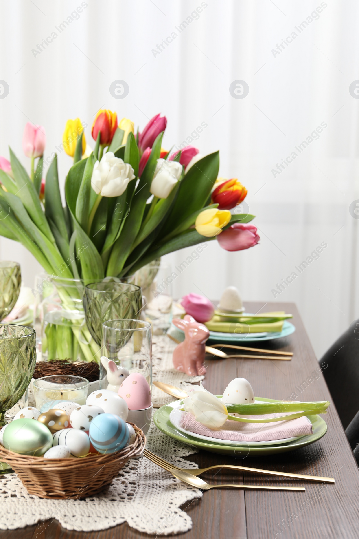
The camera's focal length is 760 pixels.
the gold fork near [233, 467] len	22cm.
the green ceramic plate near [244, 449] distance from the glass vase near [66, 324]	41cm.
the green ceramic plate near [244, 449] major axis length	19cm.
